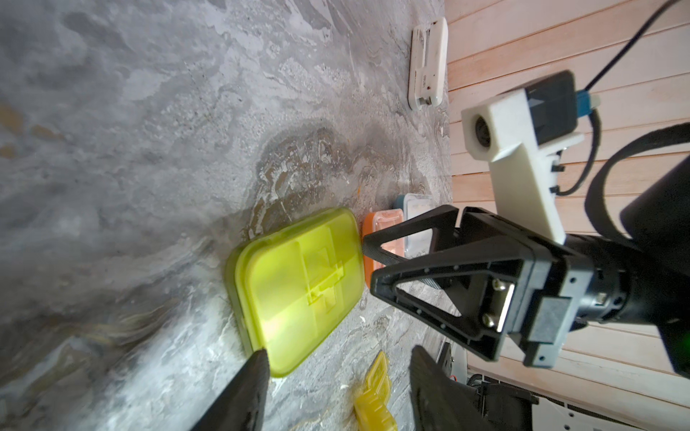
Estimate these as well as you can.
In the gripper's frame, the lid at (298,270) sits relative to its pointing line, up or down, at 0.6 centimeters up.
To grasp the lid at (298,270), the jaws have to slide left.
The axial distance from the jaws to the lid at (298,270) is 4.3 centimeters.
